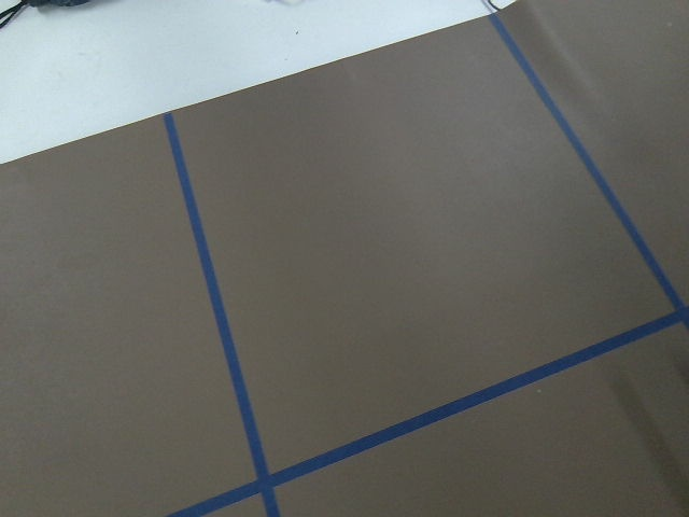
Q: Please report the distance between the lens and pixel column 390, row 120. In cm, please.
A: Pixel column 390, row 120 sits 54.5 cm from the camera.
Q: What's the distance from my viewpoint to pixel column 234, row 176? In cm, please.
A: Pixel column 234, row 176 has a depth from the camera of 52.0 cm.
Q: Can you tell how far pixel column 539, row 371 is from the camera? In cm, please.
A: Pixel column 539, row 371 has a depth from the camera of 44.0 cm.
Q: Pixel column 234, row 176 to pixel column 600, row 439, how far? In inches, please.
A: In the real scene, pixel column 234, row 176 and pixel column 600, row 439 are separated by 16.5 in, point to point.
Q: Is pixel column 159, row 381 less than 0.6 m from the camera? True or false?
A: true
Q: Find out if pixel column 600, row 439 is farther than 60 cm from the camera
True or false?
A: false
